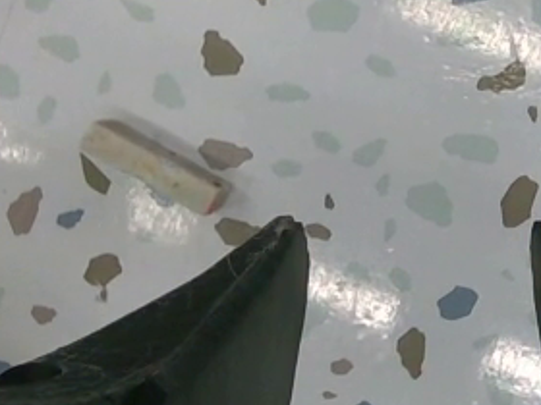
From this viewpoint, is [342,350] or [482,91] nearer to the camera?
[482,91]

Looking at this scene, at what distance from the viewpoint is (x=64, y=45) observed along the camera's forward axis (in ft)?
1.043

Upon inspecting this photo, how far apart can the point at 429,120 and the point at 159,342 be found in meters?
0.214

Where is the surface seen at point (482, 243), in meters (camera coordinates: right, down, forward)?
(0.081, 0.016, 0.286)

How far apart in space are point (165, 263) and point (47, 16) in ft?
0.356

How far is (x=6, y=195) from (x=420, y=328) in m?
0.174

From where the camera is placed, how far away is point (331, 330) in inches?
11.97

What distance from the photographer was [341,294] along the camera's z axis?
0.301 m

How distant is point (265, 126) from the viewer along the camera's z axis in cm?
30.1

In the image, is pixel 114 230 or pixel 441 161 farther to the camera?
pixel 114 230

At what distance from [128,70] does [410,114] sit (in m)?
0.113

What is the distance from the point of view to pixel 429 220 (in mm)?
290

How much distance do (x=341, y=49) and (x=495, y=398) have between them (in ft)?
0.487

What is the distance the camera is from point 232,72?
302 millimetres

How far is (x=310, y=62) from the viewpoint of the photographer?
0.965 ft

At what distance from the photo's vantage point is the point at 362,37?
288mm

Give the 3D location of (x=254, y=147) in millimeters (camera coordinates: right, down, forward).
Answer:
(-6, -22, 303)

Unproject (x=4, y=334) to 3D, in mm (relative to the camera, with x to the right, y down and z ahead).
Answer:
(-105, 52, 337)

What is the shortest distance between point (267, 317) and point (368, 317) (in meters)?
0.189

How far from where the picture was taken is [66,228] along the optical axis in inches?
12.84

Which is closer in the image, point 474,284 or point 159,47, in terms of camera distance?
point 474,284
